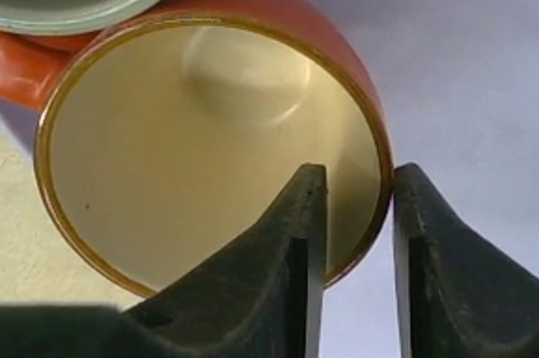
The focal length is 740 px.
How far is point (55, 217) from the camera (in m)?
0.133
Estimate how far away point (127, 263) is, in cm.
14.2
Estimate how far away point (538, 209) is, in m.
0.204
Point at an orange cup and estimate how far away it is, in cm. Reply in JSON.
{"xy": [185, 112], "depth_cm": 16.8}
